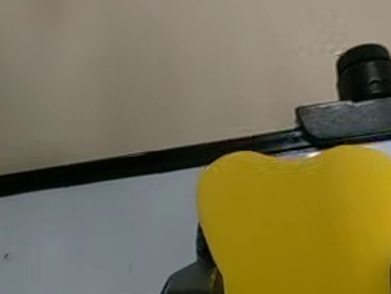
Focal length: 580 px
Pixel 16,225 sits 12.3 cm from the camera.
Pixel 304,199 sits 9.3 cm from the camera.
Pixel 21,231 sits 12.2 cm from the camera.
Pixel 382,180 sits 9.4 cm from the camera.
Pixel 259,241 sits 9.1 cm from the camera.
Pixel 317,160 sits 9.6 cm from the camera.
